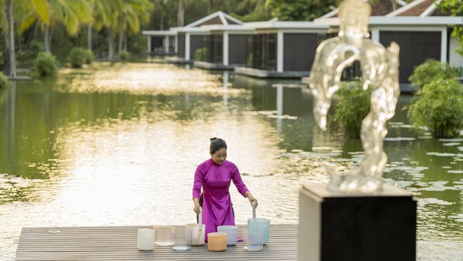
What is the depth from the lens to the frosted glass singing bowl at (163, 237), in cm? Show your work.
Edges: (154, 236), (175, 236)
True size parallel to the image plane ≈ 19.2 cm
Size in the image = 175 − 154 = 21 px
Focal length ≈ 880 px
Distance = focal length × true size / size in the image = 880 × 19.2 / 21 = 804.6 cm
